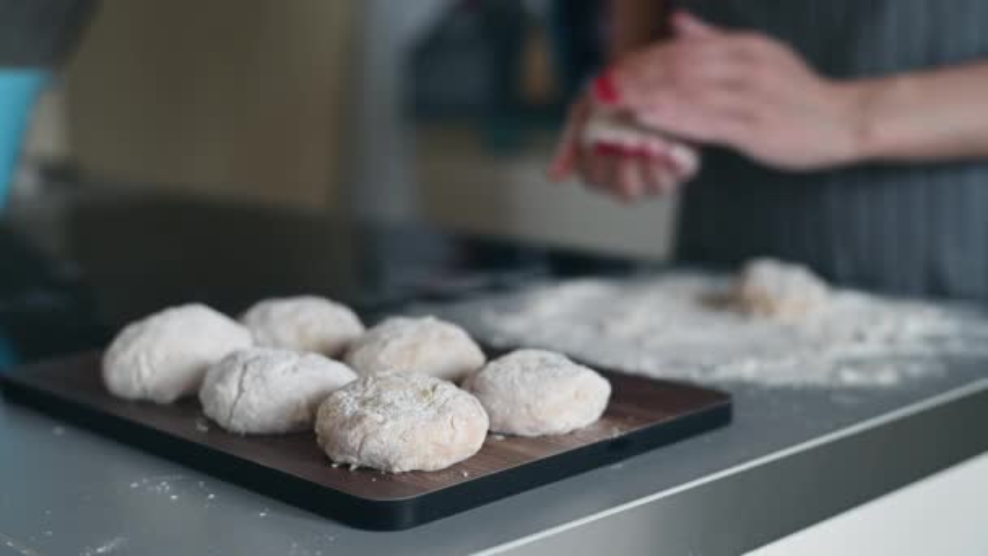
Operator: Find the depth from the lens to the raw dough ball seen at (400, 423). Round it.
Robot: I'd estimate 86 centimeters.
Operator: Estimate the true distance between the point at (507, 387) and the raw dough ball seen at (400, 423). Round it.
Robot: It comes to 7 centimeters.
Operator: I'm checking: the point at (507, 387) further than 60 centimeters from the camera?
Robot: yes
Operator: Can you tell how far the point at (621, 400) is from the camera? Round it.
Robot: It's roughly 97 centimeters from the lens.
